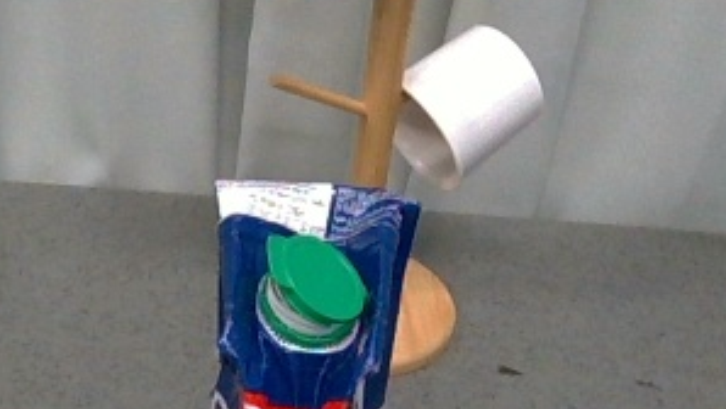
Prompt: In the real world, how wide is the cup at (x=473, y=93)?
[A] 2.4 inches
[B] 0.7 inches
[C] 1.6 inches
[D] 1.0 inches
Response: A

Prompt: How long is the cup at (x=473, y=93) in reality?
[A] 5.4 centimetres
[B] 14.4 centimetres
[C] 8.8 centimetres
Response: C

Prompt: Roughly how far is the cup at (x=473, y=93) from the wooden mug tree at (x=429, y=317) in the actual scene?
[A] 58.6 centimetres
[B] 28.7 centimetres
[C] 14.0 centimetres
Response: C

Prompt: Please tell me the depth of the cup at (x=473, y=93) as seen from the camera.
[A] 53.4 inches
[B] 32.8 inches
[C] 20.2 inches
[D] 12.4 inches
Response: C

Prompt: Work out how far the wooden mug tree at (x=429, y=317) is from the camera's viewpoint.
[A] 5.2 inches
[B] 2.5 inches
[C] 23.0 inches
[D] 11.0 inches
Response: C

